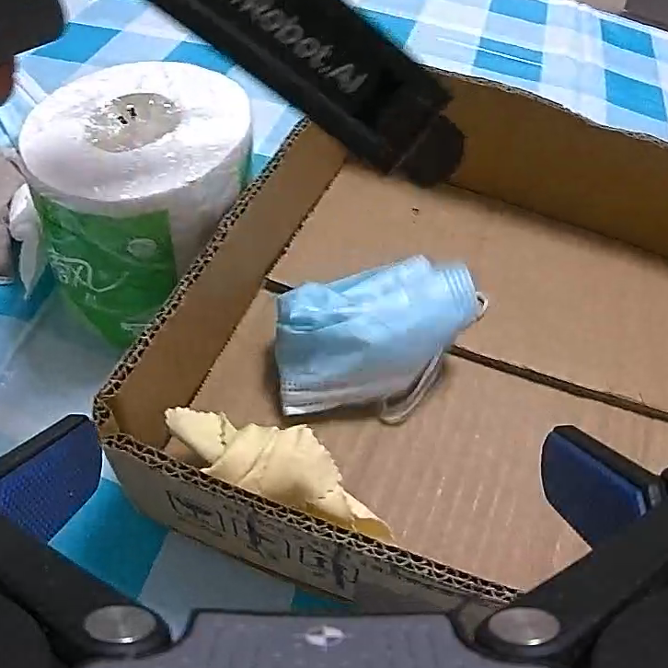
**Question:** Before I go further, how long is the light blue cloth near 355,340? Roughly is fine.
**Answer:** Best guess, 86 millimetres.

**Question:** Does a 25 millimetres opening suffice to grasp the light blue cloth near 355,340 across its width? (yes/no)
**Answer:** No

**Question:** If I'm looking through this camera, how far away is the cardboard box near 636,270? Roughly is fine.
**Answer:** Maybe 350 millimetres.

